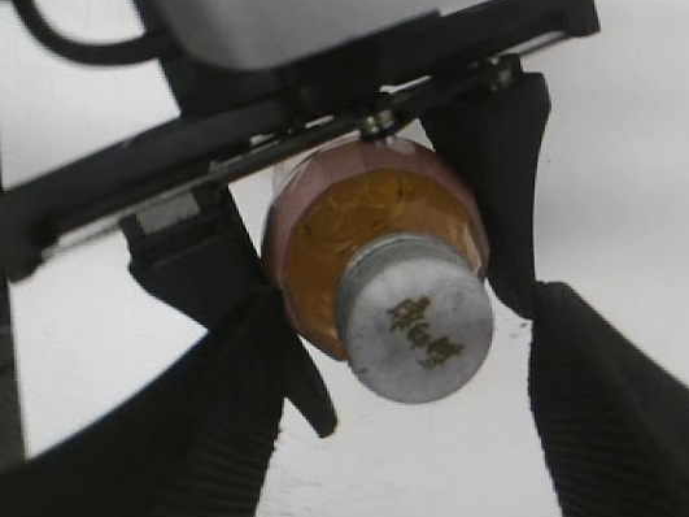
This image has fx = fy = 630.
The in-plane displacement between the gripper axis and the small round silvery-white ribbed cap amounts to 0.0 cm right and 0.7 cm up.
